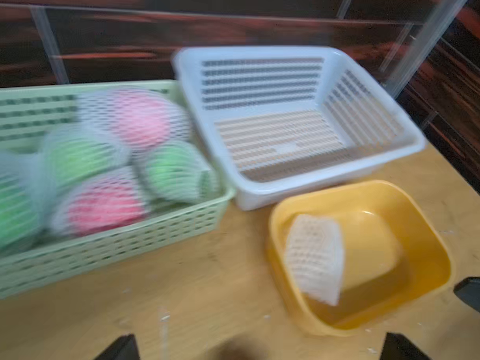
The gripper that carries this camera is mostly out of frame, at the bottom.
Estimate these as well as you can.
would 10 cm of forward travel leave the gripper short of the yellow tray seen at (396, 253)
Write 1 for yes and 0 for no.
1

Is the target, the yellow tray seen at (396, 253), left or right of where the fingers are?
Right, no doubt.

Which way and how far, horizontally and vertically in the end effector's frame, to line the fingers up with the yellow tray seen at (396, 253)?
Go 21.8 cm right and 16.8 cm down.

